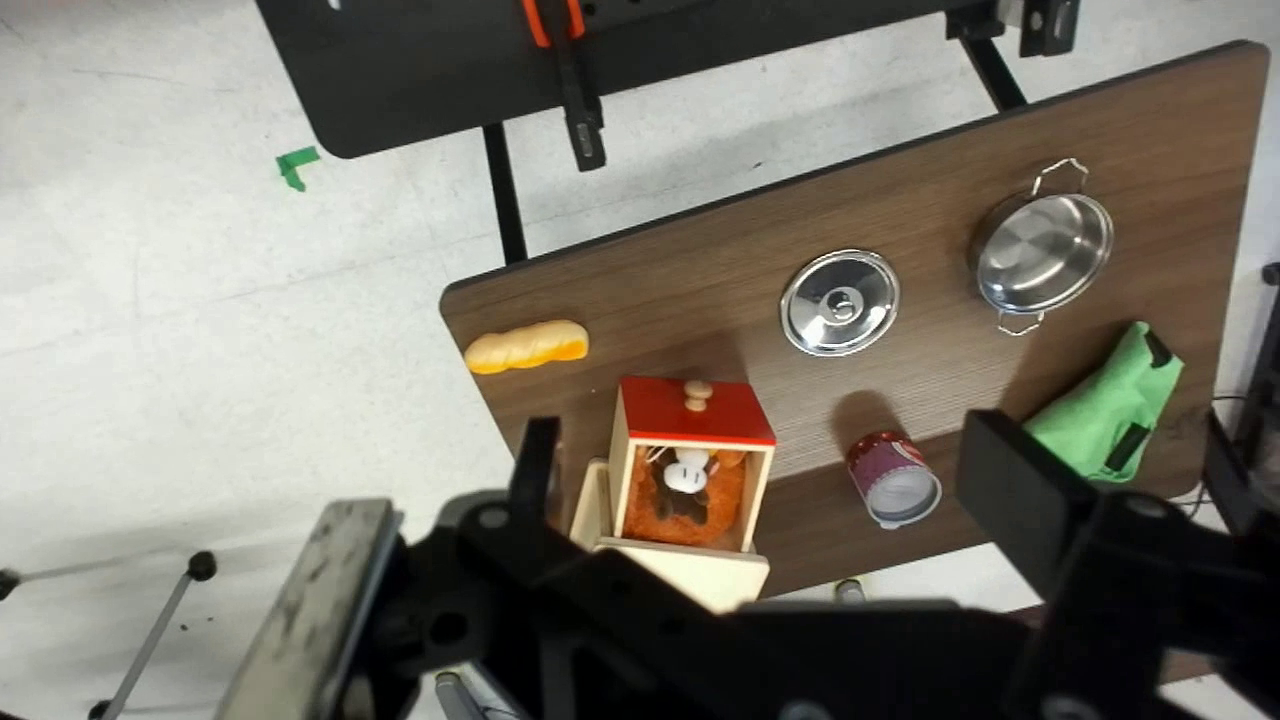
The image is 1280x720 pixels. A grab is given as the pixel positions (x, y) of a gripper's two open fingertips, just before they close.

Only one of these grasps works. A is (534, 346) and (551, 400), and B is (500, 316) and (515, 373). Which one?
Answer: B

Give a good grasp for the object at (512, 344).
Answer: [[514, 316], [532, 368]]

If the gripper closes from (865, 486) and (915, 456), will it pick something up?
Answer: No

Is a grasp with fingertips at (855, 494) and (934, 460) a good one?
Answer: Yes

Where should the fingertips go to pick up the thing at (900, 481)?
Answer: [[847, 491], [937, 455]]

